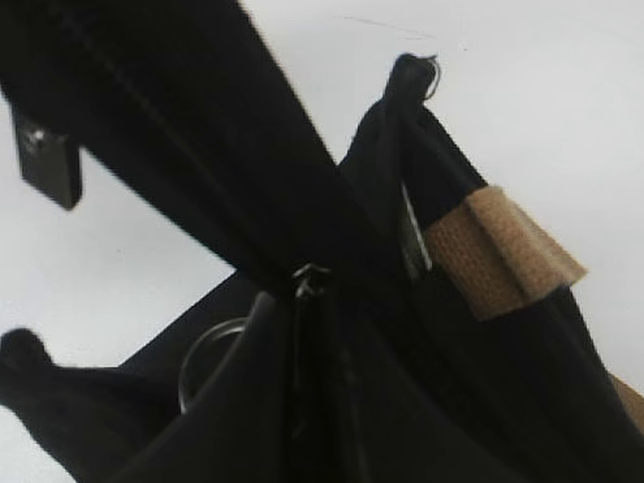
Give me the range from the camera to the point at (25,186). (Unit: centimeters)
30.7 centimeters.

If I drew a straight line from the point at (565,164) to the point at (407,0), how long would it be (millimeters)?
124 millimeters.

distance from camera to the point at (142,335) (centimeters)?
29.5 centimeters.

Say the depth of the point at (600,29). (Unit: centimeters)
35.8 centimeters.

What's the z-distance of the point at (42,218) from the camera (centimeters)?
30.4 centimeters.

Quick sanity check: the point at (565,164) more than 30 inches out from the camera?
Nope.

